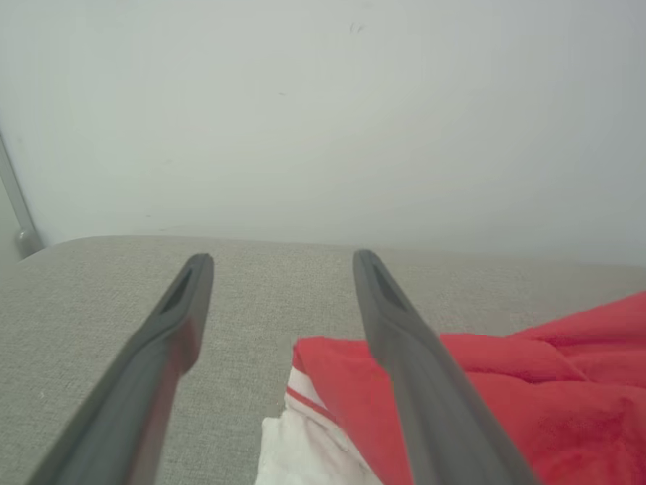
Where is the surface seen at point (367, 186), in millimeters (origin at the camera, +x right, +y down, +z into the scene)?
(76, -96, 613)

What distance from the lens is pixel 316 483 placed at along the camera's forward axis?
0.18 meters

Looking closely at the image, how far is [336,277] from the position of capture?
378 millimetres

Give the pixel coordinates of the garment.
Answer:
(599, 408)

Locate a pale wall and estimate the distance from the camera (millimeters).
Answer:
[345, 96], 550 millimeters

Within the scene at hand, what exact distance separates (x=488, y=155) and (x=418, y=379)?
1.922 feet

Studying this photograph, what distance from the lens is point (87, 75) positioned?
0.56 metres

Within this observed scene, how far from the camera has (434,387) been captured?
0.214 ft

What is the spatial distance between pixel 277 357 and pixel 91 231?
640 mm

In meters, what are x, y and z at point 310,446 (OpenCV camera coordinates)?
(-0.007, 0.114, 0.198)

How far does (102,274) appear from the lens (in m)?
0.37

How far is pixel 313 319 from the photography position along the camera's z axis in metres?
0.31

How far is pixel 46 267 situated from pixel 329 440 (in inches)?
15.15

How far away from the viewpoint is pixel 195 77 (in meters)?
0.55

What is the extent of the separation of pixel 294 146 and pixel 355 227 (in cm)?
18.1

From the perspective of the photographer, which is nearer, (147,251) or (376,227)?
(147,251)

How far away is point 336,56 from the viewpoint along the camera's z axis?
20.66 inches

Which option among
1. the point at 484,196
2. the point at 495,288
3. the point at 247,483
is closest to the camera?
the point at 247,483

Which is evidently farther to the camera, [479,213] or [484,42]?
[479,213]
